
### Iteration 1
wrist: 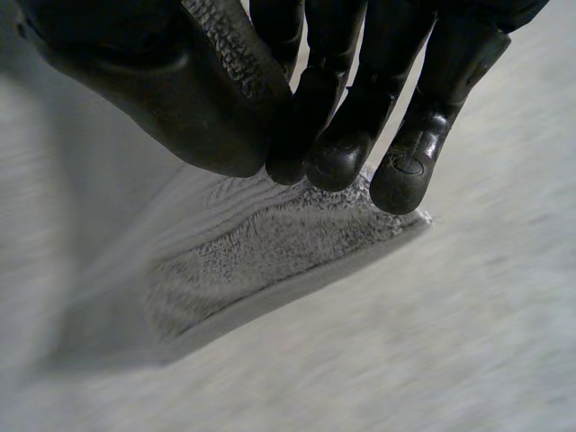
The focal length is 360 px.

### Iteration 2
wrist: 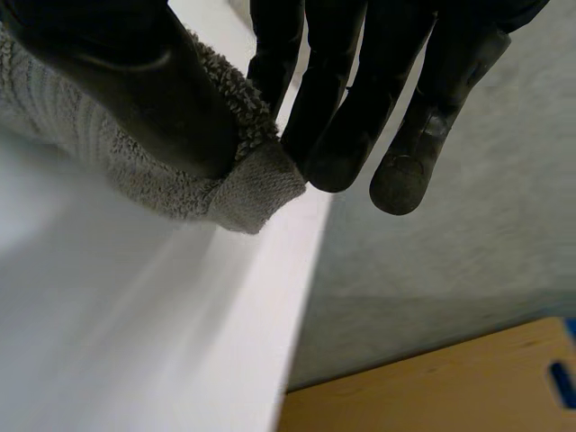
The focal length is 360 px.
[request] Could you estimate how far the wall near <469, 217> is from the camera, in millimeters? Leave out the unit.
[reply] 668
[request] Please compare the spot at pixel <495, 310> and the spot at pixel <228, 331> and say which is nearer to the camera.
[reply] spot at pixel <228, 331>
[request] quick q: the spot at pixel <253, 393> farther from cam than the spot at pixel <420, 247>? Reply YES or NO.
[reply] NO.
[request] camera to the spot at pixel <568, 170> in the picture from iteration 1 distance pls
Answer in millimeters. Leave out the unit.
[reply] 667
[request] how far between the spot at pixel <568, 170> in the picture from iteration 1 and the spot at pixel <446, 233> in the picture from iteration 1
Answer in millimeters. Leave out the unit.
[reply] 290
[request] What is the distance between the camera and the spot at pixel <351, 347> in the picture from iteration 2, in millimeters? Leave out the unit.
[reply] 973
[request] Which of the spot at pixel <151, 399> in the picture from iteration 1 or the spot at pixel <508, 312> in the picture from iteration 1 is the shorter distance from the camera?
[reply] spot at pixel <151, 399> in the picture from iteration 1
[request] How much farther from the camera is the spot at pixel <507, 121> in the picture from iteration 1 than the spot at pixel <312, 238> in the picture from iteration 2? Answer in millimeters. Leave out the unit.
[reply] 253
